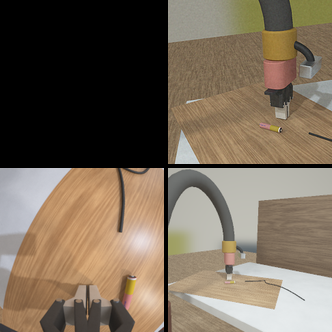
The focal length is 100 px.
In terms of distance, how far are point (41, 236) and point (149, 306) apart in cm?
17.7

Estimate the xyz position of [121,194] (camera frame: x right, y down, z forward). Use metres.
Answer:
(0.045, -0.065, 0.094)

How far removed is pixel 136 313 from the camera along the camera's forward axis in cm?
10.7

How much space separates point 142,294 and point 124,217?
10.3 centimetres

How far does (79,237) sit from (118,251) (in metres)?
0.04

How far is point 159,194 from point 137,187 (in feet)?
0.12

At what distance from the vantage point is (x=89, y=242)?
10.0 cm

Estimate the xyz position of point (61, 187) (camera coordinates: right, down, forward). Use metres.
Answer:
(-0.024, -0.071, 0.095)

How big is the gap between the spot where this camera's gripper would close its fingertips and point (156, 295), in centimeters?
10.5

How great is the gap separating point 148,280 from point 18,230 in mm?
175

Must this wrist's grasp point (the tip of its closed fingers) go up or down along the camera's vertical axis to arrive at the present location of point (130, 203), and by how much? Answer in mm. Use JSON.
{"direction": "up", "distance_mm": 103}

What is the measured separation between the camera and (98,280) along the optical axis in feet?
0.34

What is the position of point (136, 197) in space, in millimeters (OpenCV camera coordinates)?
(65, -64, 94)

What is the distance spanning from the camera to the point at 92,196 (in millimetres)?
95

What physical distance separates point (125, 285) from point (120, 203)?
0.314ft

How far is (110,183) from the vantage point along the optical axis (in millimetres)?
93

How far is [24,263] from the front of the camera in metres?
0.10

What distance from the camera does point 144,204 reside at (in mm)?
95

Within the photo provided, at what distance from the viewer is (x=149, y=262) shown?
100 millimetres

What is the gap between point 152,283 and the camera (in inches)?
4.04
